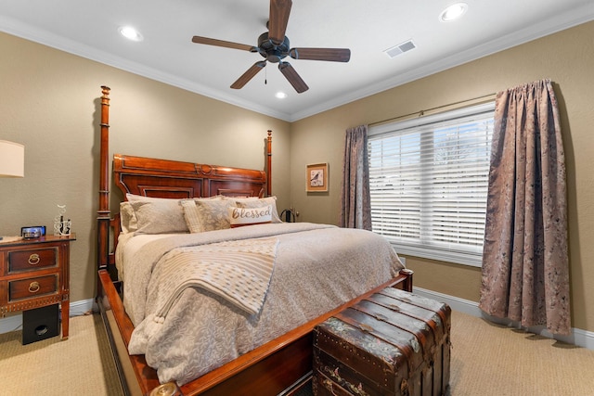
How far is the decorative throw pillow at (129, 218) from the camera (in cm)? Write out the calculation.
Endpoints: (126, 201), (129, 232)
Real size ≈ 32.4 cm
Size in pixels = √((129 − 126)² + (232 − 201)²) = 31 px
Focal length ≈ 250 px
Depth = focal length × real size ÷ size in pixels = 250 × 32.4 ÷ 31 = 261.3 cm
